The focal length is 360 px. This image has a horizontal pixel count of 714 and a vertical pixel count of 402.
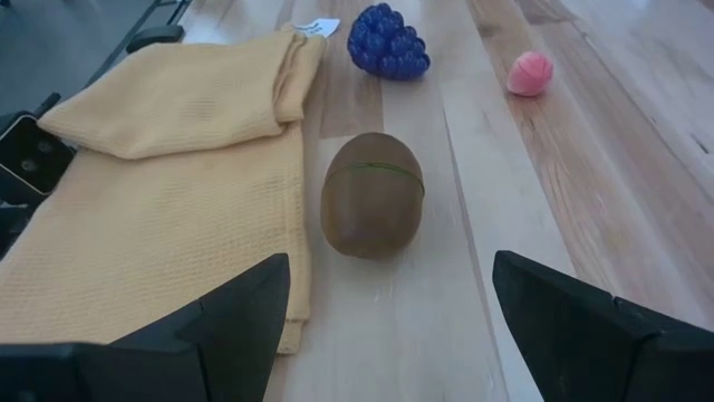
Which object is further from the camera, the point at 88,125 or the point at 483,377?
the point at 88,125

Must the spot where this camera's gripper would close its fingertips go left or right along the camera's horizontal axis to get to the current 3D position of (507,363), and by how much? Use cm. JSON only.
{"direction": "right", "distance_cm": 5.2}

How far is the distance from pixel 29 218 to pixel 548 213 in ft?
1.069

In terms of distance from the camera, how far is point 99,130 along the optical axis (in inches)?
10.16

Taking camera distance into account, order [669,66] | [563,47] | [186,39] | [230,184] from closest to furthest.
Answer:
[230,184], [669,66], [563,47], [186,39]

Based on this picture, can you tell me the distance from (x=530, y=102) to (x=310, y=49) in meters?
0.173

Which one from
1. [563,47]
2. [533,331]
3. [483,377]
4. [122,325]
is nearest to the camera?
[533,331]

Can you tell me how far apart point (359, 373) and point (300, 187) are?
0.352 feet

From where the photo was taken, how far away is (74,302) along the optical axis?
0.191 m

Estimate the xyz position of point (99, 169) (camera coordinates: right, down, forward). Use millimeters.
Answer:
(-183, -25, 255)

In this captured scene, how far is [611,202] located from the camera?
0.629 ft

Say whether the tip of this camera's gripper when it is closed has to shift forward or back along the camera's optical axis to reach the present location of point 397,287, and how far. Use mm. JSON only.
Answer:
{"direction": "forward", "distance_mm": 71}

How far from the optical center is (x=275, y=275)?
9.1cm

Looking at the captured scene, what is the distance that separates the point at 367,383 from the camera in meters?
0.155

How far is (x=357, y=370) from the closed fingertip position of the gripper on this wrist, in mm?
74

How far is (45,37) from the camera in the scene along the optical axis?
9.247ft

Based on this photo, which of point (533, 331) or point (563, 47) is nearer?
point (533, 331)

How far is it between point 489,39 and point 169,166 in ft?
0.892

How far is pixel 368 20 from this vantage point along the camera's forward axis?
10.22 inches

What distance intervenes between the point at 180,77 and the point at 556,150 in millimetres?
290

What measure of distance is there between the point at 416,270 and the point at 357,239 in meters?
0.038

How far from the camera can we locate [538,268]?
90 millimetres

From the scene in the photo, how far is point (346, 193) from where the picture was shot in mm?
168

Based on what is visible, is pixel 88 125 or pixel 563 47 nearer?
pixel 88 125

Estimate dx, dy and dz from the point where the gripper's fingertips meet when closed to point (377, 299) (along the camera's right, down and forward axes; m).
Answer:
(-0.001, 0.028, 0.068)

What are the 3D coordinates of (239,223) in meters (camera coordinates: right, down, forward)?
(-0.068, 0.011, 0.207)

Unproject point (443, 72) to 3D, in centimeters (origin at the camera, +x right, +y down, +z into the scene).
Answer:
(6.7, -10.4, 28.6)
